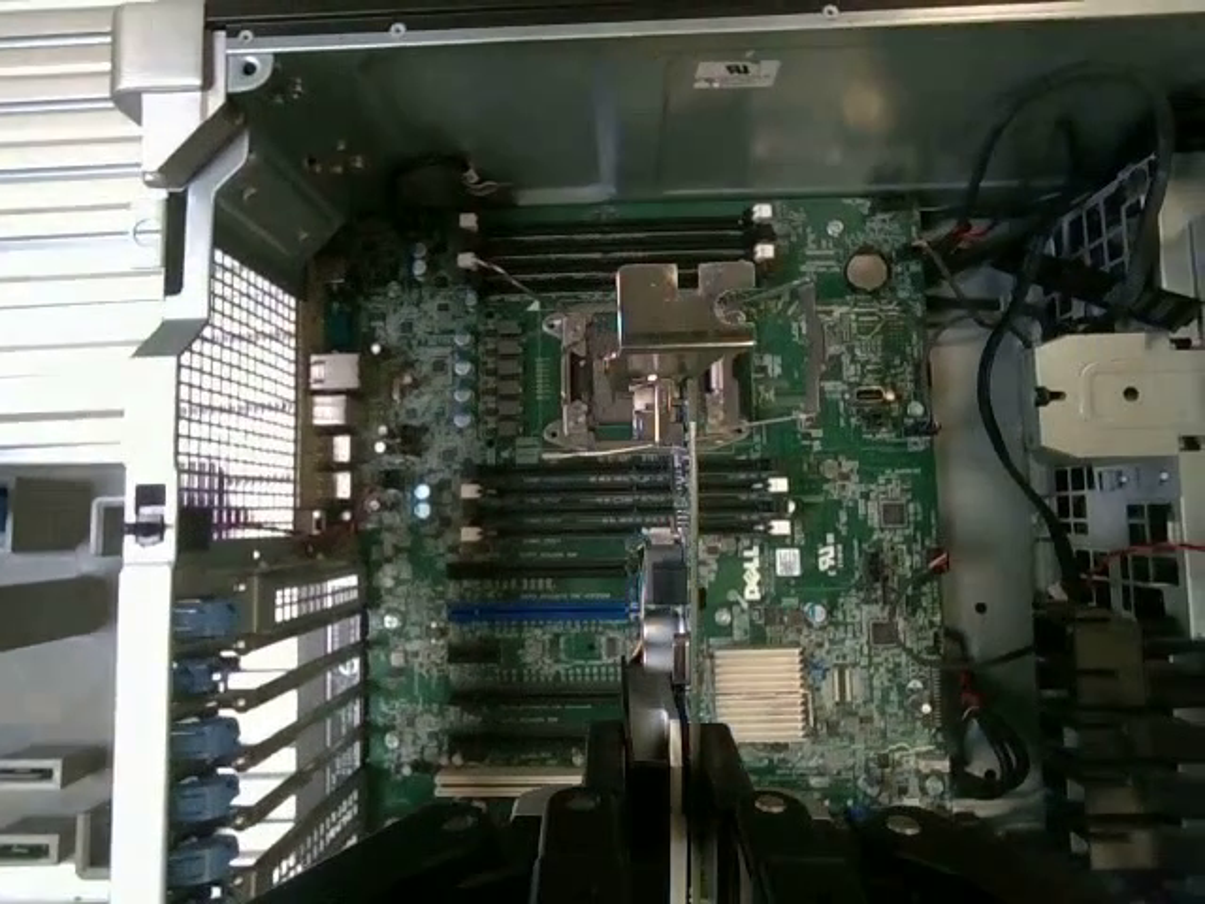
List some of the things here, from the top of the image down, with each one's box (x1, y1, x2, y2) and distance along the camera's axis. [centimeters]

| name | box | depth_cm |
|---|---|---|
| green motherboard | [331, 198, 949, 819] | 37.0 |
| black cable | [975, 228, 1084, 599] | 33.8 |
| black cable | [887, 567, 1036, 672] | 35.7 |
| silver heatsink | [714, 648, 811, 744] | 35.7 |
| black cable | [951, 704, 1032, 800] | 34.8 |

